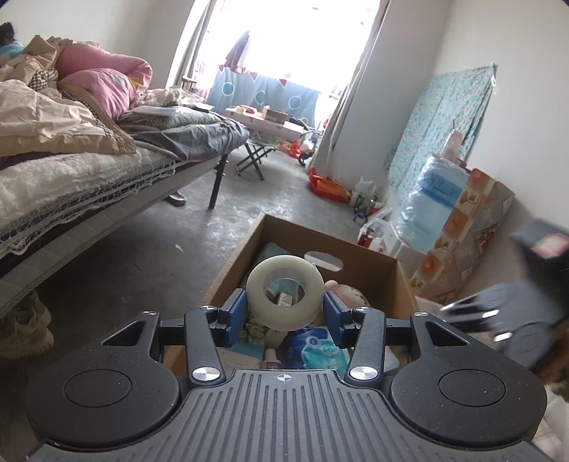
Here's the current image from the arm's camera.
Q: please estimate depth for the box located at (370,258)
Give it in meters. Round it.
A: approximately 0.49 meters
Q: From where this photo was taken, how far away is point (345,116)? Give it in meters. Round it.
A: approximately 2.35 meters
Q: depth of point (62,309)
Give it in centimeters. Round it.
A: approximately 61 centimeters
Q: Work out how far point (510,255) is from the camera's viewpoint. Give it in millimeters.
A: approximately 667 millimeters
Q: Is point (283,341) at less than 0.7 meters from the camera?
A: yes
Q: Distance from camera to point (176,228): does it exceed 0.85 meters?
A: yes
